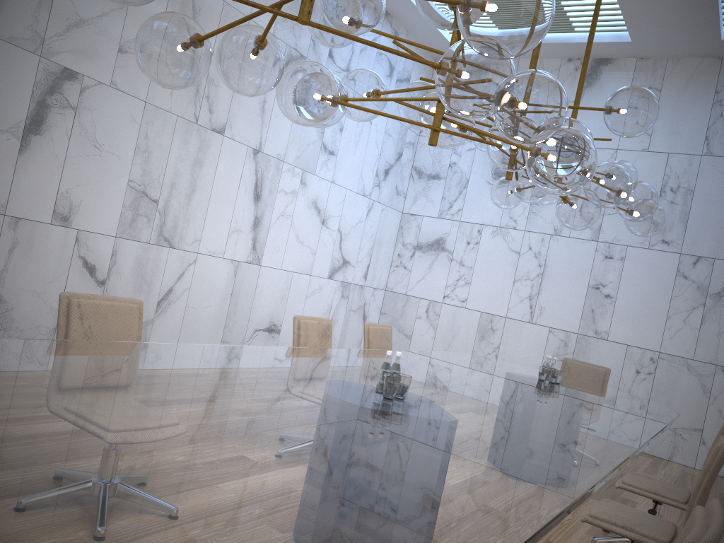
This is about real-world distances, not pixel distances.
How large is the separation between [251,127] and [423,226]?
12.1 ft

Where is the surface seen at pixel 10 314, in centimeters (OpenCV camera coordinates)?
(-279, 34, 498)

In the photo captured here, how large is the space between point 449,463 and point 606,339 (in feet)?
22.0

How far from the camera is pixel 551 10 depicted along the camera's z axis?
1.79m

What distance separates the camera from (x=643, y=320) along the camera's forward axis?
7897 mm

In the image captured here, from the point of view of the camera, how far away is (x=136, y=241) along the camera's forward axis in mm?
5847

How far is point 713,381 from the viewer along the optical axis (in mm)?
7439

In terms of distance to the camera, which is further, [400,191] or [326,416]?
[400,191]

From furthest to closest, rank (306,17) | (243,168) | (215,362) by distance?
(243,168)
(215,362)
(306,17)

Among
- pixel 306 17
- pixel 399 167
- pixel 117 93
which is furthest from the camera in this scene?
pixel 399 167

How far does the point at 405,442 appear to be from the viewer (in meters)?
2.21

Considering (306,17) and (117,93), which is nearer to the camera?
(306,17)

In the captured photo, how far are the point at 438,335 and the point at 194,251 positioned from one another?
422 cm

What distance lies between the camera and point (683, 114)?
7947mm

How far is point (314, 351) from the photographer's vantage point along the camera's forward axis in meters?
4.08

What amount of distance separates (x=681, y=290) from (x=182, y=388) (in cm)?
711

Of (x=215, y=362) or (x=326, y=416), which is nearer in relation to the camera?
(x=326, y=416)

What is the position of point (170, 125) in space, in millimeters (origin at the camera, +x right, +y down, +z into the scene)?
(-1815, -1381, 5929)

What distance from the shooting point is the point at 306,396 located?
2.62 metres

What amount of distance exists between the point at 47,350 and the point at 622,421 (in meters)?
3.31

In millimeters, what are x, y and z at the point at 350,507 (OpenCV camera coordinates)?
(-27, 555, 1477)

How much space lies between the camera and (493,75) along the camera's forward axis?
2.12 m

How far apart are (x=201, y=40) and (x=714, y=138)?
7377mm
